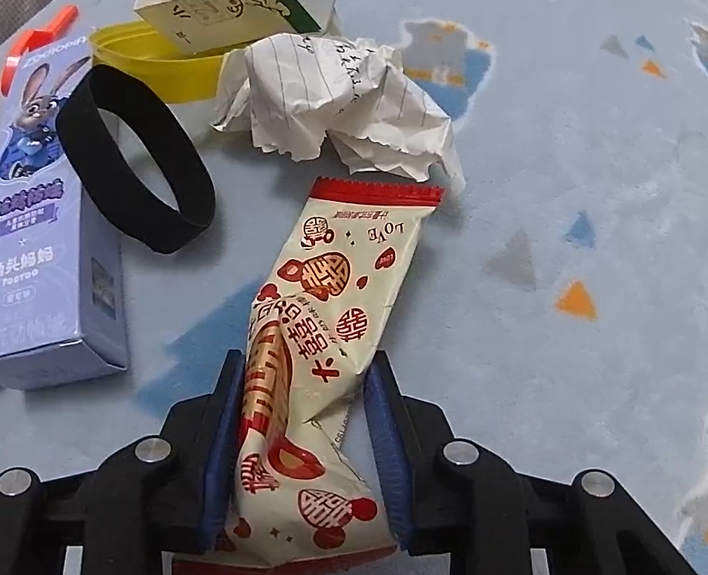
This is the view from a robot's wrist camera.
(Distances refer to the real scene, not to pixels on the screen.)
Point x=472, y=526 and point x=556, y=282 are 11cm apart.
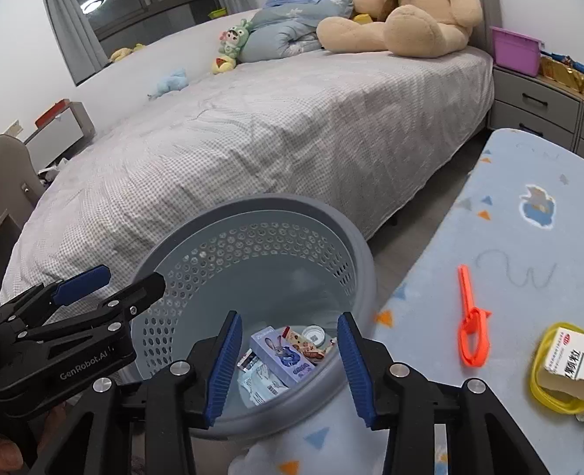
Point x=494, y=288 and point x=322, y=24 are 111cm apart.
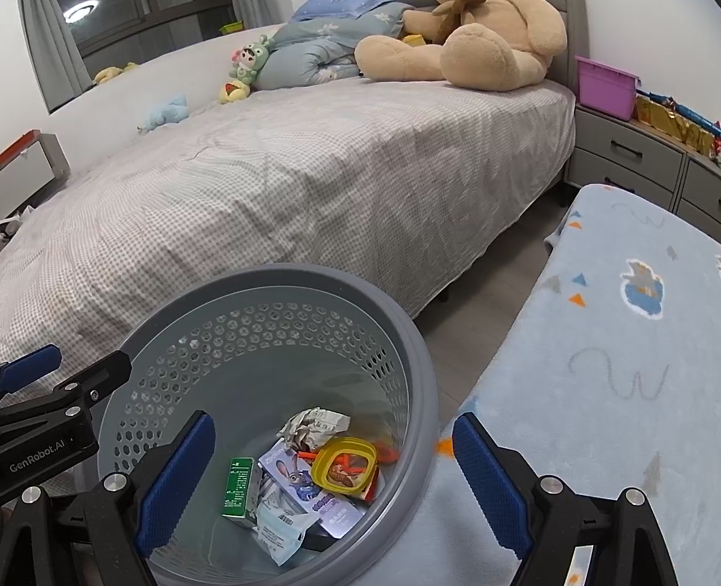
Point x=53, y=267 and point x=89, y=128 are 142cm apart.
